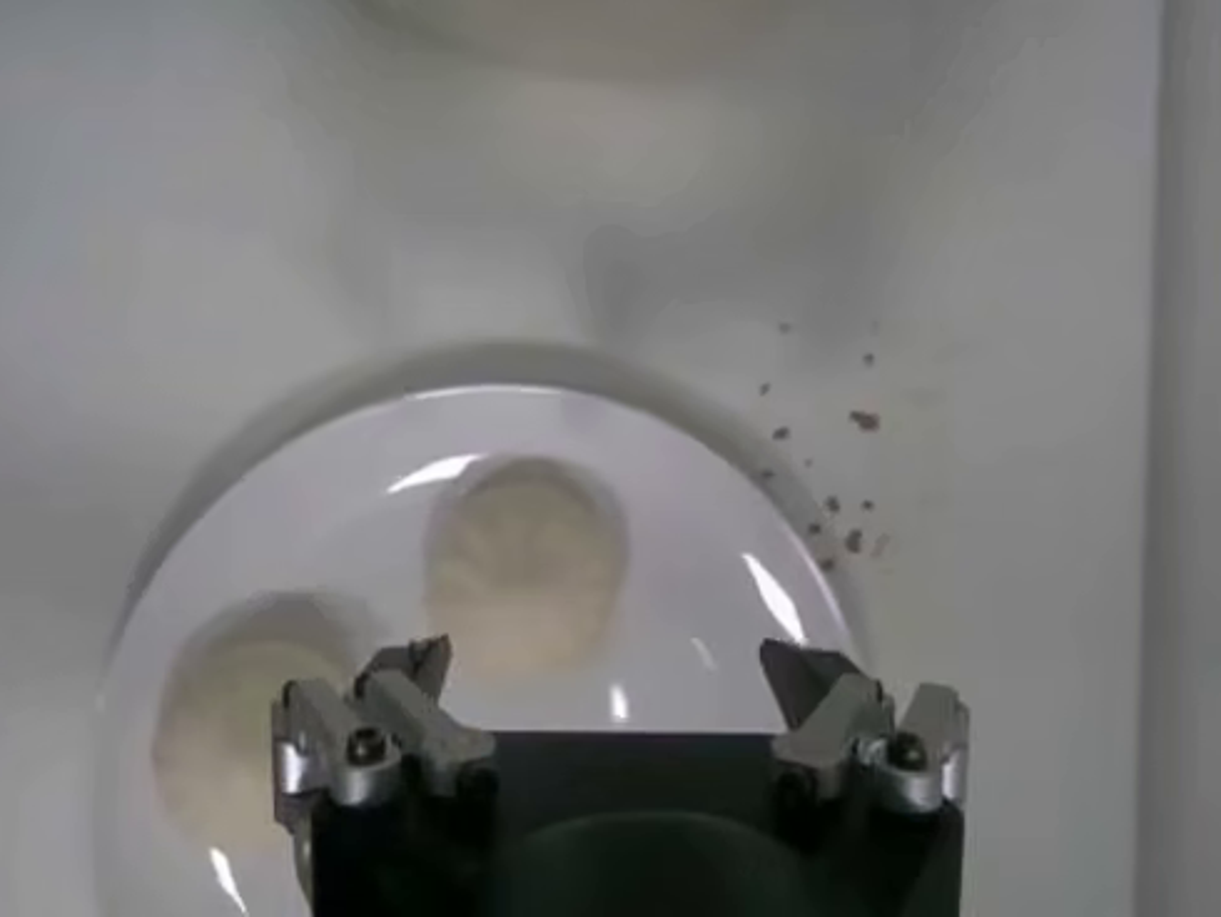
gripper opening for the baozi = 8 centimetres
the baozi observed depth = 35 centimetres
